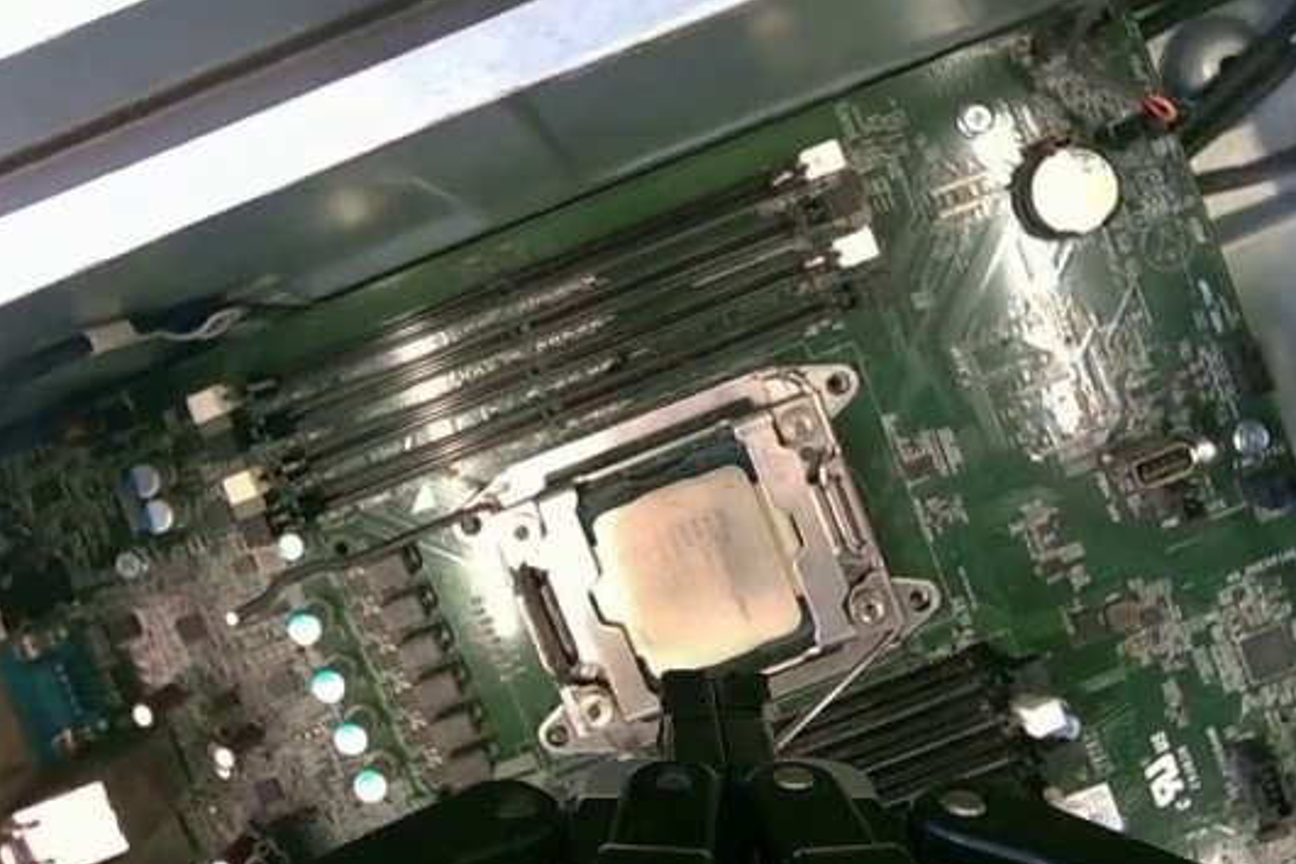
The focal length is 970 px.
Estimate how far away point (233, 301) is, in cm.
21.0
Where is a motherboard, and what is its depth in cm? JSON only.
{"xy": [870, 403], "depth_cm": 23.0}
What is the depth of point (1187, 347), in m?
0.23
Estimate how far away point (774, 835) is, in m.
0.10
